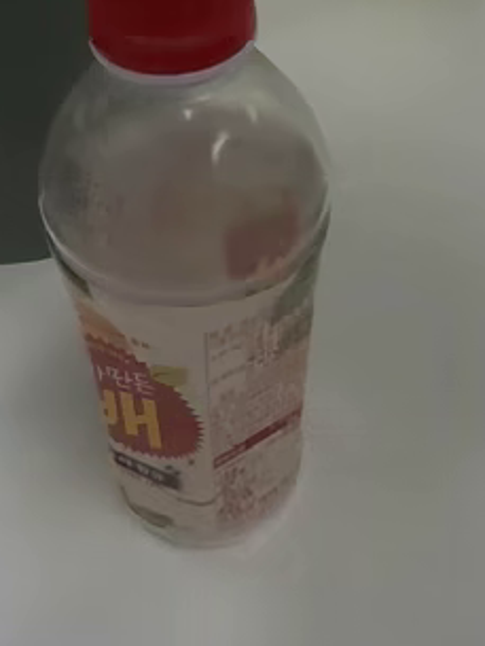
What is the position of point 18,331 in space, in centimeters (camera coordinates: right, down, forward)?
(-9.6, 0.4, 35.0)

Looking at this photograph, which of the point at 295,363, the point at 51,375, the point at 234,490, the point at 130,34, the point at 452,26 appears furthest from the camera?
the point at 452,26

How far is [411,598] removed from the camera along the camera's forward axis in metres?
0.28

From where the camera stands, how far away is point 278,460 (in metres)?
0.26

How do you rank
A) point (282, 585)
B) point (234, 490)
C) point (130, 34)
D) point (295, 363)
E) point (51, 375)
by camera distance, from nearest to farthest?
point (130, 34)
point (295, 363)
point (234, 490)
point (282, 585)
point (51, 375)

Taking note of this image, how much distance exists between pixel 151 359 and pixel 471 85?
0.32 metres

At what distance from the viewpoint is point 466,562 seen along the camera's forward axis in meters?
0.29

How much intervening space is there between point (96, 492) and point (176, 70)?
19.5cm

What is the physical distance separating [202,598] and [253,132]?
0.586 feet

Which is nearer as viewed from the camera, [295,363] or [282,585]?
[295,363]

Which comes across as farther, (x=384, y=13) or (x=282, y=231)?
(x=384, y=13)

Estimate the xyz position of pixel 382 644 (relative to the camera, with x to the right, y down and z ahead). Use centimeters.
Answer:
(4.5, 10.5, 27.5)

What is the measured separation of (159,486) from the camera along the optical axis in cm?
25.9

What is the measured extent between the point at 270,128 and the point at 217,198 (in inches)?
0.70

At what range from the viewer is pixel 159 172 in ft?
0.53

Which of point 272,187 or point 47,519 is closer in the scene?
point 272,187

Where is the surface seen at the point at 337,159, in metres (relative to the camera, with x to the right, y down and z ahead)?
(0.046, -0.080, 0.411)

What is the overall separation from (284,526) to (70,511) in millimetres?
78

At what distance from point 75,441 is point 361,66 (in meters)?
0.26

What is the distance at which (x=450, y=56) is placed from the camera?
1.512 feet

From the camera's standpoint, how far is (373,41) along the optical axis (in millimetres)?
470

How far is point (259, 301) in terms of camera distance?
0.612 ft

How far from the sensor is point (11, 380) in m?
0.34
